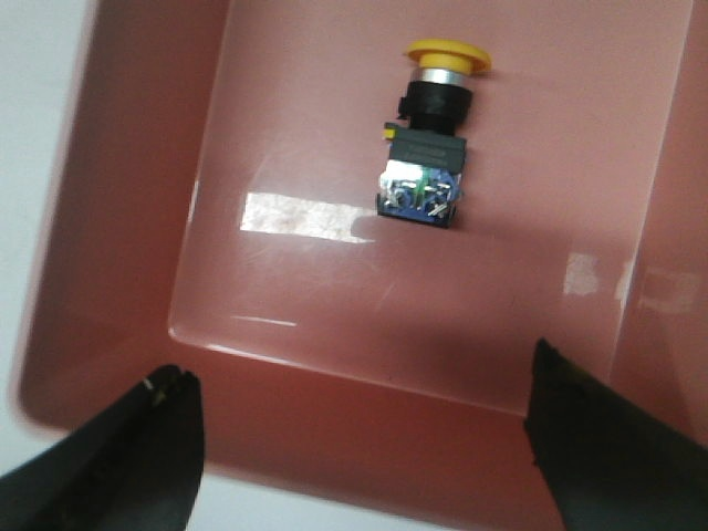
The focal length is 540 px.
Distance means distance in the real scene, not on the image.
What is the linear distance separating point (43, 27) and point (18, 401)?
0.665 ft

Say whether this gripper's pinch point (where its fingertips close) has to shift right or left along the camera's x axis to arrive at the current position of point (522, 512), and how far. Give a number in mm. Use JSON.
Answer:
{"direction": "right", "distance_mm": 55}

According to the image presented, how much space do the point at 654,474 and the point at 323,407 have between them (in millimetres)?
174

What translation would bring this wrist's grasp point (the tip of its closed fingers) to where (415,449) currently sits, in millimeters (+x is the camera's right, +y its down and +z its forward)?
(22, 45, 97)

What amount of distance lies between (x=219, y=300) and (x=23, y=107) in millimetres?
145

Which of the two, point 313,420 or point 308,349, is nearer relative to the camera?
point 313,420

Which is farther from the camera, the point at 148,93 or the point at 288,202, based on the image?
the point at 288,202

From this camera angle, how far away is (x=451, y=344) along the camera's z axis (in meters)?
0.267

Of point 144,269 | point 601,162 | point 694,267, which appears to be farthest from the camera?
point 601,162

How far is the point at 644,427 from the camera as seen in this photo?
83 mm

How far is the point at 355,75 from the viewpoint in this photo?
0.883 feet

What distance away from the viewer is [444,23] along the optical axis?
0.875 ft

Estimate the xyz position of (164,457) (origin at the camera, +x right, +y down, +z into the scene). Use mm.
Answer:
(-33, 37, 98)

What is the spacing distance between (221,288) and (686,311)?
20.3cm

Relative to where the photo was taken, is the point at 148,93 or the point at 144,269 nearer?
the point at 148,93

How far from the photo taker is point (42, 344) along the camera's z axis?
0.186 m

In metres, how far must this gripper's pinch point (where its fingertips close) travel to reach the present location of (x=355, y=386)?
0.150

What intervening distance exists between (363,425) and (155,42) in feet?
0.572

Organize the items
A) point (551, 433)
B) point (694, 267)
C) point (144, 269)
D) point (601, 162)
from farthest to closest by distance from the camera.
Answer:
point (601, 162) → point (144, 269) → point (694, 267) → point (551, 433)

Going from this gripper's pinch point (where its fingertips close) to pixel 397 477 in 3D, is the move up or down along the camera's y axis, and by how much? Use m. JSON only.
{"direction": "down", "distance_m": 0.048}

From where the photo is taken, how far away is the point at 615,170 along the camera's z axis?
0.859 feet

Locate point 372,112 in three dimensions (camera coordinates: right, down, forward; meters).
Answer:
(0.011, -0.069, 0.269)

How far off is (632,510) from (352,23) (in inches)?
9.69

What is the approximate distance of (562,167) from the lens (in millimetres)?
264

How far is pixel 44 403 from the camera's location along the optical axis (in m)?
0.186

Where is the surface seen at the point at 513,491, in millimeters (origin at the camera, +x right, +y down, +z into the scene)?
(59, 86, 198)

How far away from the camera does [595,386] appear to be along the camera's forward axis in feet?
0.317
